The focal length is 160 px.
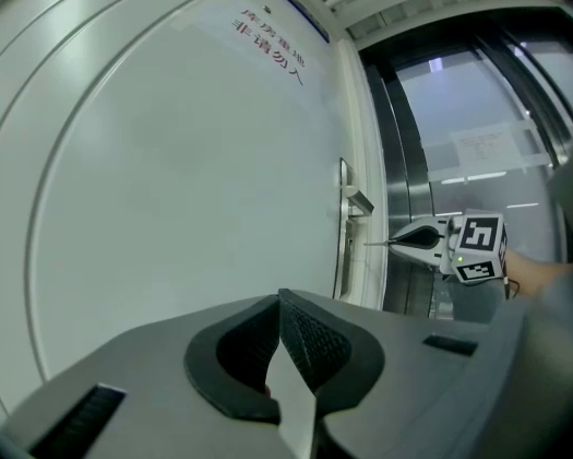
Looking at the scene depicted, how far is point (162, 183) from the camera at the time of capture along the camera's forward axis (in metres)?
0.121

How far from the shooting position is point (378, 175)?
459 millimetres

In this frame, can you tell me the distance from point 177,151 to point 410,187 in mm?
891

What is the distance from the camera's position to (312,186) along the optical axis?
0.289 metres

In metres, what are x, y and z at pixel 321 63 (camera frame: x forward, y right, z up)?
(0.358, 0.116, 0.501)

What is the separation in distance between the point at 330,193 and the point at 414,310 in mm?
675

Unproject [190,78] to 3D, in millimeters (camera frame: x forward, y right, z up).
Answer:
(124, -108, 171)

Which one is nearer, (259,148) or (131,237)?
(131,237)

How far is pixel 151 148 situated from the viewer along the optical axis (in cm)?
11.0

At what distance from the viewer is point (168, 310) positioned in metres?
0.124

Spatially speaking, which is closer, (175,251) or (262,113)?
(175,251)

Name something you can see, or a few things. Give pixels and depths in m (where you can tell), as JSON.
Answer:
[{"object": "plate", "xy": [342, 236], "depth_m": 0.358}, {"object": "key", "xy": [378, 244]}, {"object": "door", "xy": [165, 187], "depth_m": 0.123}]

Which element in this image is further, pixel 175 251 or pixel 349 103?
pixel 349 103

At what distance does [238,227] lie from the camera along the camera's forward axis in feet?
0.592

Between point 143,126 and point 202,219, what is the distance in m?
0.107

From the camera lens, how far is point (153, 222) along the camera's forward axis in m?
0.117

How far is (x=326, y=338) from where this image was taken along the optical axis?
0.071 metres

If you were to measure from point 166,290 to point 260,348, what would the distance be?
10.1 cm
